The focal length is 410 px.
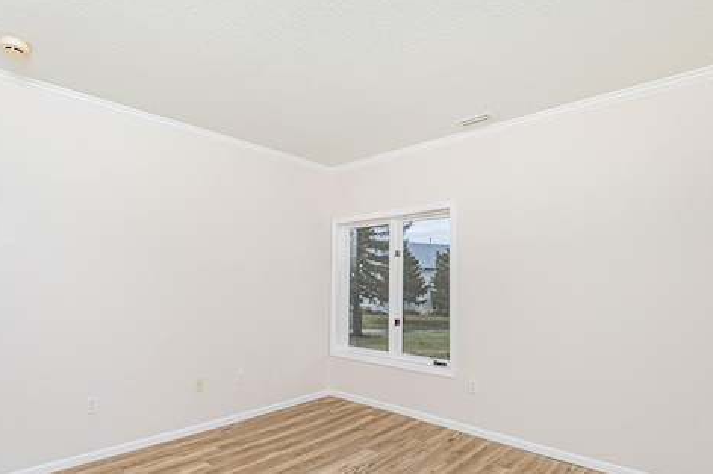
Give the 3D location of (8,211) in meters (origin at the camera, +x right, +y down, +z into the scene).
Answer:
(-2.23, -0.15, 2.61)

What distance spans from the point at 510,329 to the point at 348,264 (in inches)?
80.9

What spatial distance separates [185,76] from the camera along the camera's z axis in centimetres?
273

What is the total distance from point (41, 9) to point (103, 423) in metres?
2.60

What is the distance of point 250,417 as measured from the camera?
370 cm

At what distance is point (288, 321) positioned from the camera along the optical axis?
4170mm

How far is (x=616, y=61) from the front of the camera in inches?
100

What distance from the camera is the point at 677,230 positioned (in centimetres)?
263

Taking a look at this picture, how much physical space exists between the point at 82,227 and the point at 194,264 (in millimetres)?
858

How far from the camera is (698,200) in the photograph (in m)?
2.58

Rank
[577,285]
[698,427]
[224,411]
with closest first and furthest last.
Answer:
1. [698,427]
2. [577,285]
3. [224,411]

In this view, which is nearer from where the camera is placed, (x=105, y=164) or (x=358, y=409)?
(x=105, y=164)

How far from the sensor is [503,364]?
3250 millimetres

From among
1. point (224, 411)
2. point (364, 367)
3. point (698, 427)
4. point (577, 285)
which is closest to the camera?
point (698, 427)

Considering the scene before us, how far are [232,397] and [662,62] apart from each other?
404 cm

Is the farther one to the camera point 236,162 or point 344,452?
point 236,162

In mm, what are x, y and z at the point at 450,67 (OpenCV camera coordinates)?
(581, -1042, 2620)

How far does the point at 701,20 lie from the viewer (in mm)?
2172

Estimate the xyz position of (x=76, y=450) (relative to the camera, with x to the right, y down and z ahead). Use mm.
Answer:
(-1943, 1485, 2698)

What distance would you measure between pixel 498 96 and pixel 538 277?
4.57 ft

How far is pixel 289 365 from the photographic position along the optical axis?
412 cm

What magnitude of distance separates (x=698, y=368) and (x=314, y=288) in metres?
3.28

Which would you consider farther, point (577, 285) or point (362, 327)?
point (362, 327)
